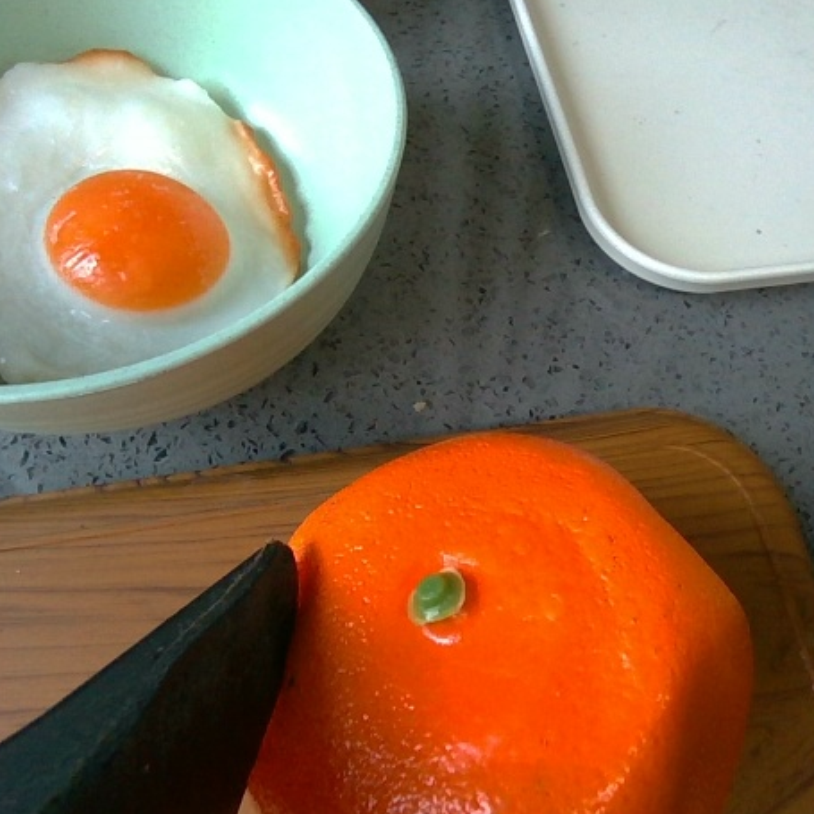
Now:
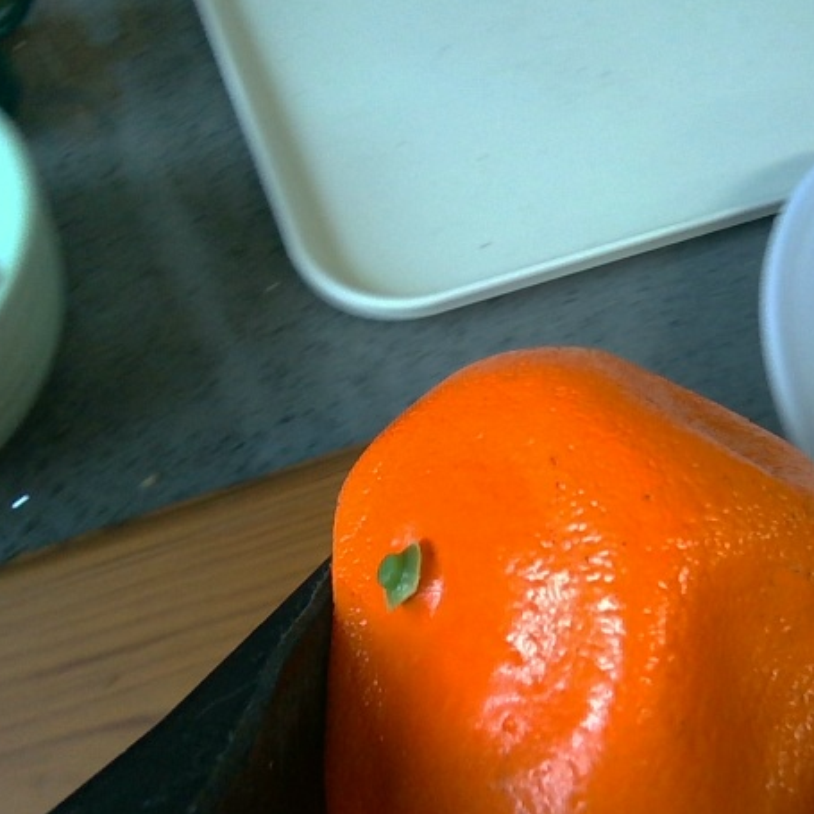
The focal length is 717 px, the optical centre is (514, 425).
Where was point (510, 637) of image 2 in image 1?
moved
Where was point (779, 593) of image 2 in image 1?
moved
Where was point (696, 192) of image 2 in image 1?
out of view
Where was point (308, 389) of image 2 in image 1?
[576, 343]
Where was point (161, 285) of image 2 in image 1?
[435, 211]
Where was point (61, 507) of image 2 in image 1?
[332, 414]
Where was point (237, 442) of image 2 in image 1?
[505, 384]
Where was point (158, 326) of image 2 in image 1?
[430, 252]
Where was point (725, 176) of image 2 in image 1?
out of view
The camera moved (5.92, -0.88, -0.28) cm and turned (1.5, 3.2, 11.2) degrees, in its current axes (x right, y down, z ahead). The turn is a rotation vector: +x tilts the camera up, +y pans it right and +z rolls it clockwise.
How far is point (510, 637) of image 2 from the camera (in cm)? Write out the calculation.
Match in image 1: it moved, so can't triangulate
Depth: about 7.0 cm
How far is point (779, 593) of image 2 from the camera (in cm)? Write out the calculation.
Match in image 1: it moved, so can't triangulate
Depth: about 7.1 cm
